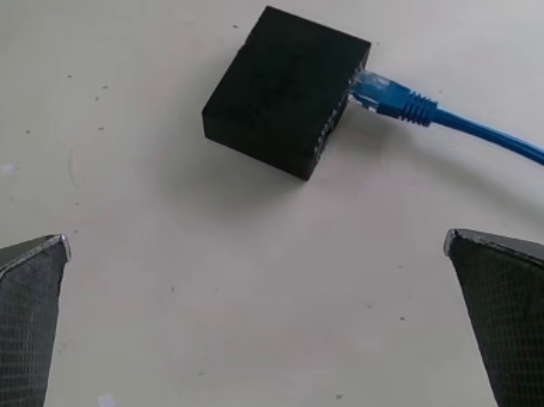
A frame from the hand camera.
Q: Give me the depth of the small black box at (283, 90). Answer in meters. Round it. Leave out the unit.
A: 0.20
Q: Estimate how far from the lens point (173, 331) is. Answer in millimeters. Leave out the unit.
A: 179
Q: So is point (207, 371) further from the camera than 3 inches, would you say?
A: yes
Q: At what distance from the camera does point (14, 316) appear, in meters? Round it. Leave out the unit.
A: 0.07
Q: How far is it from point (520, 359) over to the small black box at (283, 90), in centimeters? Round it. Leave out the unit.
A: 14
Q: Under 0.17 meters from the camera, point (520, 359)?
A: yes
